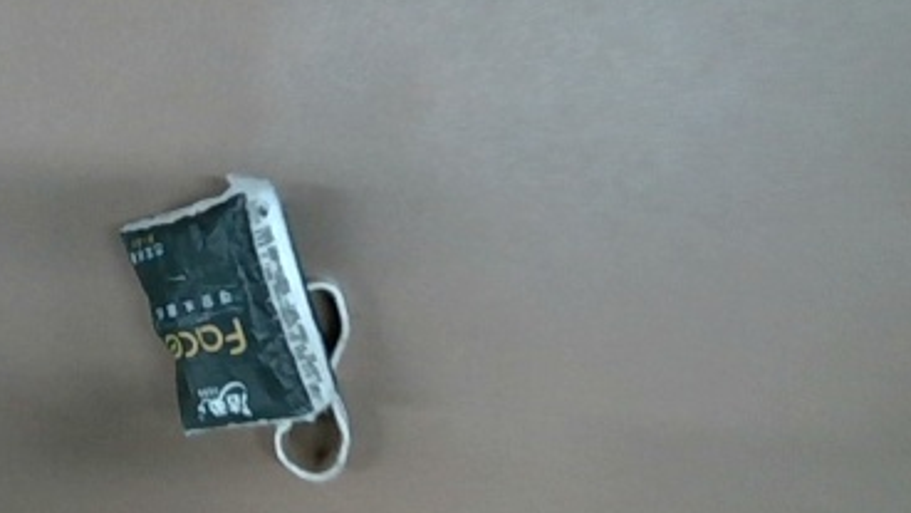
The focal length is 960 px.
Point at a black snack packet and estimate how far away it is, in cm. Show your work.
Position in the image: (214, 261)
Endpoints: (196, 204), (267, 423)
Apparent span = √((267 - 196)² + (423 - 204)²) = 230 px
Actual span ≈ 7.5 cm
Depth = focal length × actual span / apparent span = 960 × 7.5 / 230 = 31.3 cm
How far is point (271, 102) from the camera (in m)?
0.333
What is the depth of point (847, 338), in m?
0.340
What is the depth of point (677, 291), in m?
0.339
